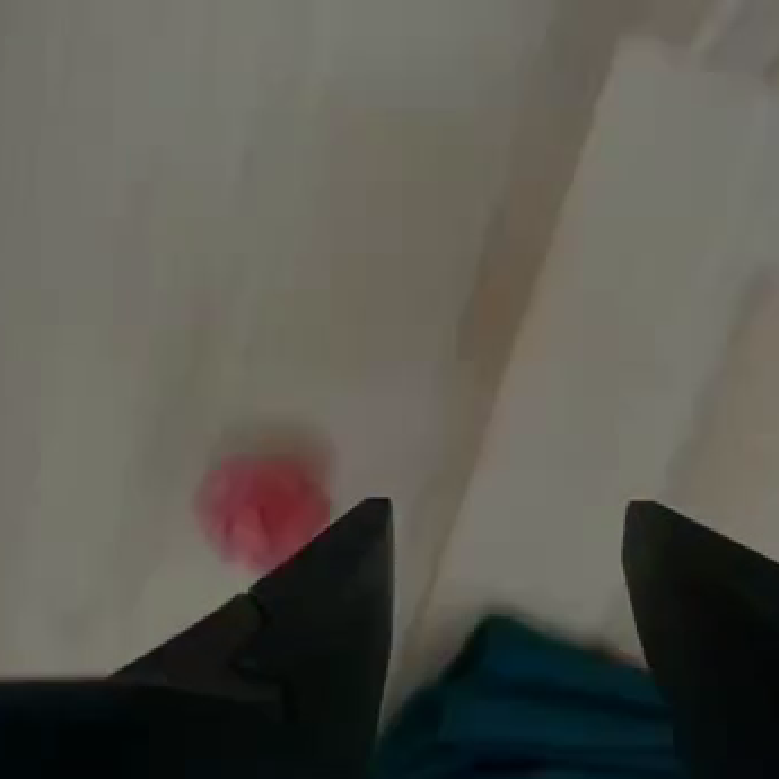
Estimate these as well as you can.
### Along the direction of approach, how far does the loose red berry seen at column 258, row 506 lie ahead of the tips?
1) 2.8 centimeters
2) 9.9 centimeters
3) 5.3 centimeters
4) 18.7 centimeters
3) 5.3 centimeters

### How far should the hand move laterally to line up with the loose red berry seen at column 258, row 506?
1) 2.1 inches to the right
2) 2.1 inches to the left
2) 2.1 inches to the left

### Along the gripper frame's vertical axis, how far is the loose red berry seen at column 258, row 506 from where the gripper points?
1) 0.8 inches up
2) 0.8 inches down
2) 0.8 inches down

